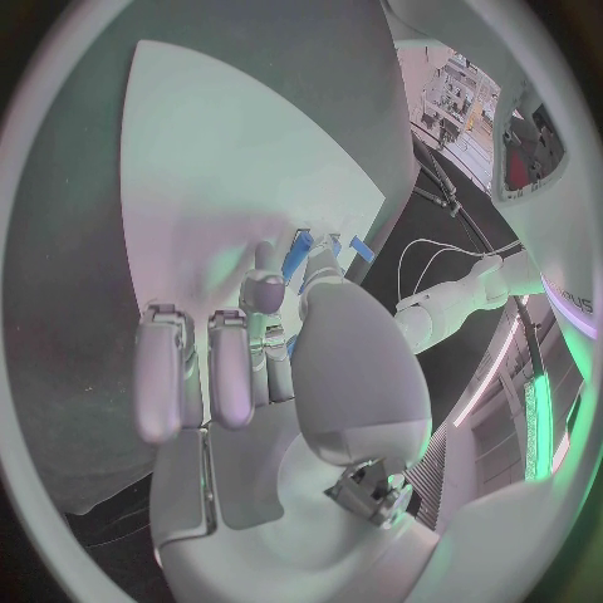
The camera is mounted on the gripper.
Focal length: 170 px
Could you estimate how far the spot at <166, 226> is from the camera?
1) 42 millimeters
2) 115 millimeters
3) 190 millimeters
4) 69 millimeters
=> 4
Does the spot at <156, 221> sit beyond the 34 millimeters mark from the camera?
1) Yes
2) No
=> 1
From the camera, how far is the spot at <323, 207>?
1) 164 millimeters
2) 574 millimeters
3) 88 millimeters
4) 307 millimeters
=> 1
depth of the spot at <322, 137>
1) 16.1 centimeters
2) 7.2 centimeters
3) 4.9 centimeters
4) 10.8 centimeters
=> 4
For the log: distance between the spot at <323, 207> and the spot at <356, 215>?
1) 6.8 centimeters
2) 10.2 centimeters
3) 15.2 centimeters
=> 2
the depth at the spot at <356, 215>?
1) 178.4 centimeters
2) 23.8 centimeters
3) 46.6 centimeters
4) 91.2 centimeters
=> 2
